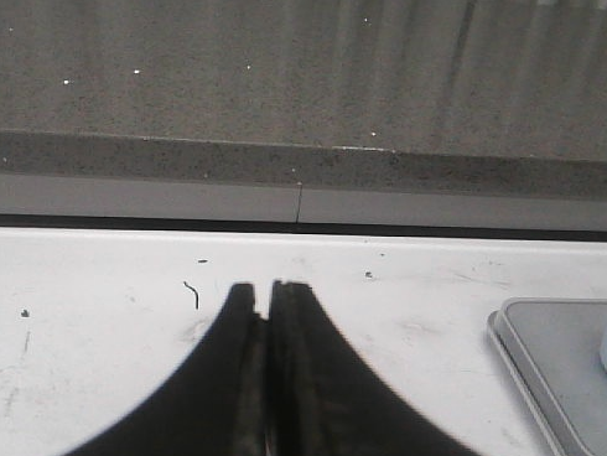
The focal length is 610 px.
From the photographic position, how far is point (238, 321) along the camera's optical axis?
0.106m

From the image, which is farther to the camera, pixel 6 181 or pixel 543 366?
pixel 6 181

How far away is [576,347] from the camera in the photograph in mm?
441

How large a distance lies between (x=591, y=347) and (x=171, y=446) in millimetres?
436

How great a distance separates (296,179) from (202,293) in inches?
5.19

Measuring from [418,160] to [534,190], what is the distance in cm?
12.1

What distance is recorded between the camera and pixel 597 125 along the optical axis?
2.090 feet

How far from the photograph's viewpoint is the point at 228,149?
51.6 cm

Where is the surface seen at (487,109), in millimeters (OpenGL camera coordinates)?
(192, 124, -643)

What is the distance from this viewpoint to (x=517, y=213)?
1.985 ft

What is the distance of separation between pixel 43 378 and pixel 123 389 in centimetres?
5.3

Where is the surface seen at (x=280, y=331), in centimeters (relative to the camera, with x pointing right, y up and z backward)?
(-0.4, -1.8, -10.8)

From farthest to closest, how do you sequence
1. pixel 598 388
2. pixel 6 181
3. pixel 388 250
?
pixel 388 250 → pixel 6 181 → pixel 598 388

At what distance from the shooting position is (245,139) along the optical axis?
0.521m

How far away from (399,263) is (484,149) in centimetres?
13.0

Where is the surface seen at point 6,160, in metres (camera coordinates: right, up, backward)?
(-0.249, 0.057, -0.500)

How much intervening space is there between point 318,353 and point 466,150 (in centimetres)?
49.1

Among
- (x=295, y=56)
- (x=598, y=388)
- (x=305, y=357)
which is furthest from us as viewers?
(x=295, y=56)

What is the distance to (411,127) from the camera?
1.916ft

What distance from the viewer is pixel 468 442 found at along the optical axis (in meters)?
0.408

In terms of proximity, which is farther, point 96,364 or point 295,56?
point 295,56

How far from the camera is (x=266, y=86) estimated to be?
629mm
